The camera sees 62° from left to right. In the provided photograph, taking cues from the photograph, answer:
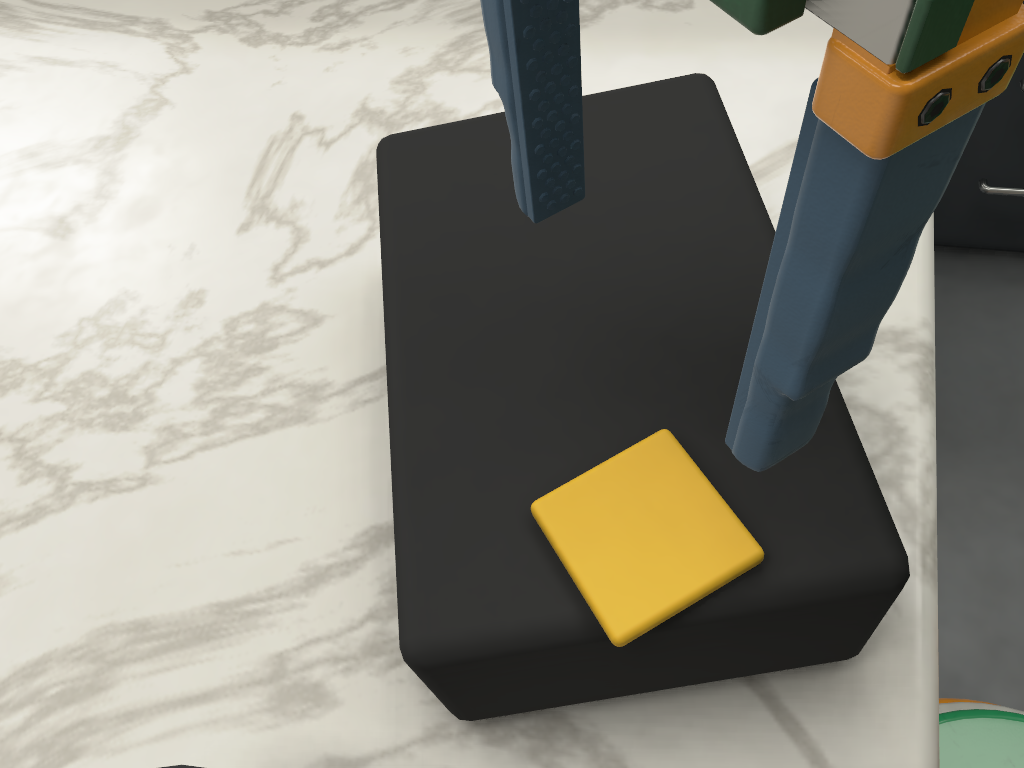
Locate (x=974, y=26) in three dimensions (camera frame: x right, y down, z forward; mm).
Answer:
(52, -40, 96)

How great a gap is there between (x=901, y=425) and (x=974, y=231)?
119.0 centimetres

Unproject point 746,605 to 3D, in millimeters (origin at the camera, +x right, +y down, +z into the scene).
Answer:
(79, 75, 289)

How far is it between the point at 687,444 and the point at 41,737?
32.8 centimetres

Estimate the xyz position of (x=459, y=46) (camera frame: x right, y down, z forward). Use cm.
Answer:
(-3.9, -25.3, 64.1)

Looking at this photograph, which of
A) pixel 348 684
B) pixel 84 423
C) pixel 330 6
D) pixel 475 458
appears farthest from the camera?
pixel 330 6

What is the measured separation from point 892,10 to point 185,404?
1.528 feet

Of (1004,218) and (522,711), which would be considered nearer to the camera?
(522,711)

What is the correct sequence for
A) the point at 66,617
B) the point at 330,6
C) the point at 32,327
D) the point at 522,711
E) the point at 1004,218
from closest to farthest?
1. the point at 522,711
2. the point at 66,617
3. the point at 32,327
4. the point at 330,6
5. the point at 1004,218

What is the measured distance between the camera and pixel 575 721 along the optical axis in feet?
1.206

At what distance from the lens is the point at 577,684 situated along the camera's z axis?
0.336m

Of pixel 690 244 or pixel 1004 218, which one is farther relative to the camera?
pixel 1004 218

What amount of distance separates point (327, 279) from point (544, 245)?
194 mm

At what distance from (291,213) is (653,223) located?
0.928 ft

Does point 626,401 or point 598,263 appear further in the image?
point 598,263

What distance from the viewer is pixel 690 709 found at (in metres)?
0.363

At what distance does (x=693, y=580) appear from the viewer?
0.284 m

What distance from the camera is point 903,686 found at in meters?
0.356

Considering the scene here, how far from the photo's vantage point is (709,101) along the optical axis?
0.422 meters

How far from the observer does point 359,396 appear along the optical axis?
18.83 inches

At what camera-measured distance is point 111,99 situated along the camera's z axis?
66.9cm

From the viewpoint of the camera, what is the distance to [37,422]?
0.502 meters

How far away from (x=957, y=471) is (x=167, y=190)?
114.1 cm
